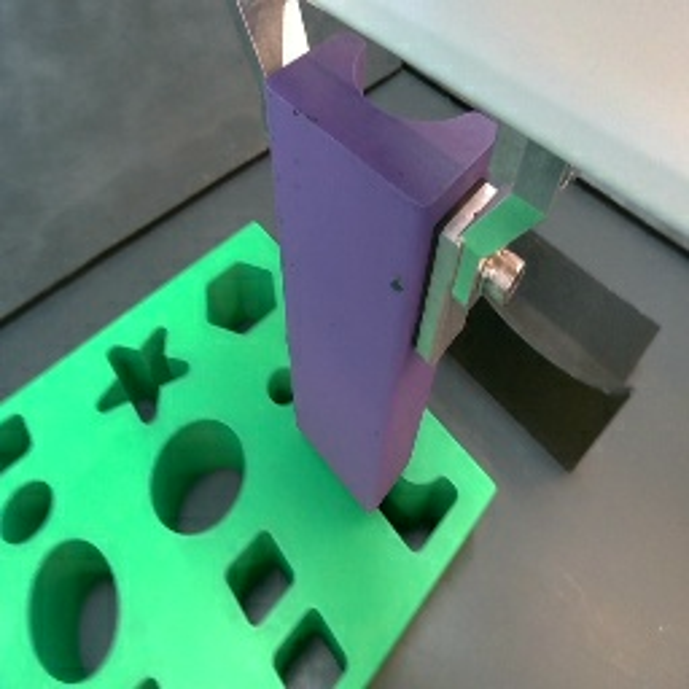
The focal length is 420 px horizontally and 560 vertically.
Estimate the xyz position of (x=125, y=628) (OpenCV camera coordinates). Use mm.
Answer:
(-98, 97, 193)

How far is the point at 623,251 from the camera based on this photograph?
386 millimetres

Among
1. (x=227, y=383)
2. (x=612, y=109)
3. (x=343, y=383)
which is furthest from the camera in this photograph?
(x=227, y=383)

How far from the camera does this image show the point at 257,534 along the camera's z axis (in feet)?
0.703

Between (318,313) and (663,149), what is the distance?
4.41 inches

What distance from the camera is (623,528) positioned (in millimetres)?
266

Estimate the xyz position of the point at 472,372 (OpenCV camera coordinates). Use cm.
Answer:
(10.3, 1.4, 31.8)

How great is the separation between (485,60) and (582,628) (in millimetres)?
261

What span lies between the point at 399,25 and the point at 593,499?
0.283 meters

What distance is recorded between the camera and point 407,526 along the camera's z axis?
0.855ft

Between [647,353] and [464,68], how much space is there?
13.76 inches

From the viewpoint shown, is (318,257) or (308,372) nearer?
(318,257)

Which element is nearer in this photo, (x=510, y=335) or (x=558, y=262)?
(x=510, y=335)

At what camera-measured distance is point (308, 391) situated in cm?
19.7

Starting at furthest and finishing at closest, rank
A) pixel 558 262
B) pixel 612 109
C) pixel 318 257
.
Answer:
1. pixel 558 262
2. pixel 318 257
3. pixel 612 109

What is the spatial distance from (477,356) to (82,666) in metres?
0.282

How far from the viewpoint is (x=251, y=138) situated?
44.0 centimetres

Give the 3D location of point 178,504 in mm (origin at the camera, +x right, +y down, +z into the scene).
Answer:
(-98, 74, 262)

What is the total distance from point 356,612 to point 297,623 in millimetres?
28

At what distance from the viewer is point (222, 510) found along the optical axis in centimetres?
26.3

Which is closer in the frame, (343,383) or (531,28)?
(531,28)

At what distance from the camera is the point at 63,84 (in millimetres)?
349

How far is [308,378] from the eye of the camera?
191 mm
